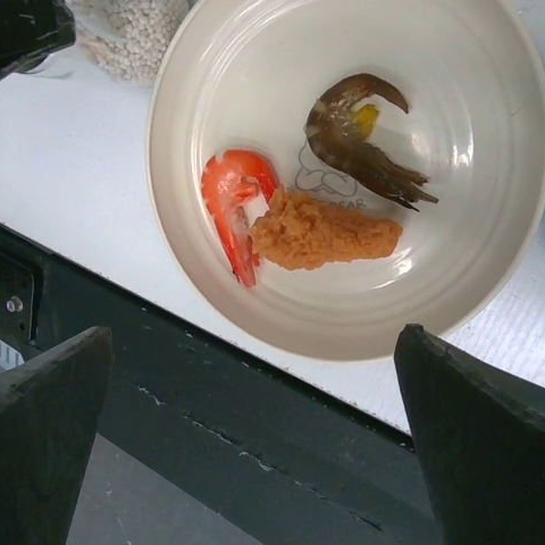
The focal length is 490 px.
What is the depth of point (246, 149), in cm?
26.9
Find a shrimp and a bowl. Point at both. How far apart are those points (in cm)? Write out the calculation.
Shrimp: pixel (340, 127), depth ≈ 23.7 cm
Bowl: pixel (259, 53), depth ≈ 25.1 cm
Offset across the image ≈ 5.7 cm
Depth offset = 25.1 − 23.7 = 1.4 cm
Distance = √(offset across the image² + depth offset²) = √(5.7² + 1.4²) = 5.9 cm
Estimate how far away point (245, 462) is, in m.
0.336
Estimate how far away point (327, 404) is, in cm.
29.7
